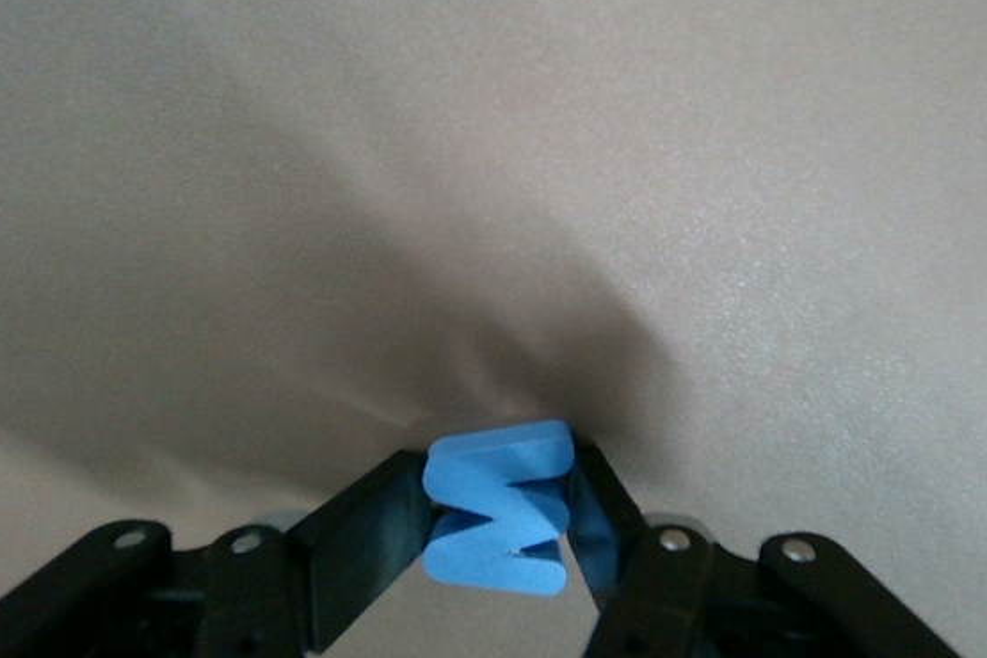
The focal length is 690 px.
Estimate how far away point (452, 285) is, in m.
0.138
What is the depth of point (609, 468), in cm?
14.6
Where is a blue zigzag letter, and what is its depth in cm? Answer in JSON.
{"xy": [497, 475], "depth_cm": 13.8}
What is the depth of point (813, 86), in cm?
13.4
